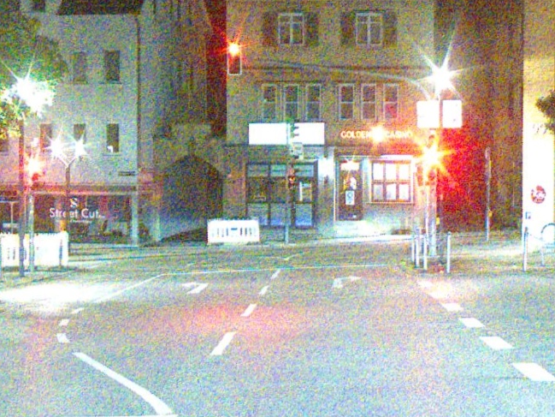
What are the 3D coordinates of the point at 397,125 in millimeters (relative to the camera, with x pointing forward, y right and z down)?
(62138, 5410, -3562)

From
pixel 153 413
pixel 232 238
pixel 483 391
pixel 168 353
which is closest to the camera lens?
pixel 153 413

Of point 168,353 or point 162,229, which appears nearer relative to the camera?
point 168,353

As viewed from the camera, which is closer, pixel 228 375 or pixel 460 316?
pixel 228 375

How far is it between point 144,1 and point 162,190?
27.2 ft

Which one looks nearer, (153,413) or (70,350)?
(153,413)

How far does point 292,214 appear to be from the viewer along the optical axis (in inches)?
2481

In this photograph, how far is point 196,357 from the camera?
1536 cm

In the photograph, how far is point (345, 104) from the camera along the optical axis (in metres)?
62.7

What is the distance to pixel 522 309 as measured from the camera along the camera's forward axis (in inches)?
818

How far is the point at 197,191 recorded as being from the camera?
69.6 meters

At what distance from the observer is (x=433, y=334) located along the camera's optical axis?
56.6ft

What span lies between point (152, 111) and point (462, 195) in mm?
21618

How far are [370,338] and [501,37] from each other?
53.1m

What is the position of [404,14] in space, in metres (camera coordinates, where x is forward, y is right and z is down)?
(61.97, 5.74, -8.32)

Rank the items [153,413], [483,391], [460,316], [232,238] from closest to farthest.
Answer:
[153,413] → [483,391] → [460,316] → [232,238]

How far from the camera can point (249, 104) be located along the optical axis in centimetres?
6290

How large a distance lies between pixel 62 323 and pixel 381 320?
4786 millimetres

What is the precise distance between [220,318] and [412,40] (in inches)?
1670

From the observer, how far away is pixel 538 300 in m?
22.0

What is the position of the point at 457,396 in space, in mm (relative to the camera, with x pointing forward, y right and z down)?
(11415, 1498, 1483)

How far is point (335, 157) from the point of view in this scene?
205 ft

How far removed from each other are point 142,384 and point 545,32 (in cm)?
3050
